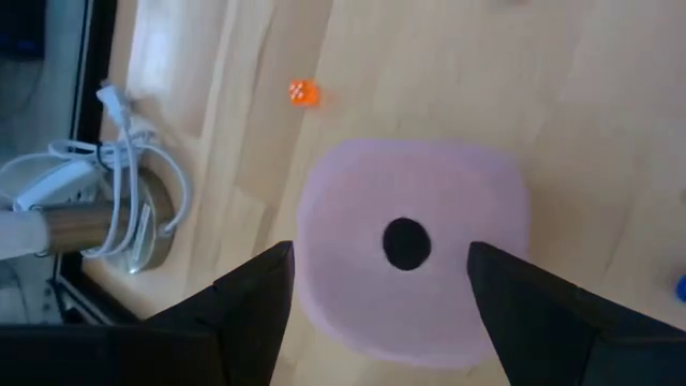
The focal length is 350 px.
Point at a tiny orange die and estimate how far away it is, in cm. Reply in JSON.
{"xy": [303, 93], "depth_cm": 21.6}
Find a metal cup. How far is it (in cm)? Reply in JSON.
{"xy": [102, 224], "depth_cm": 25.7}
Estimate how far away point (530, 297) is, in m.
0.076
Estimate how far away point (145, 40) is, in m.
0.274
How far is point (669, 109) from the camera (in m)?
0.152
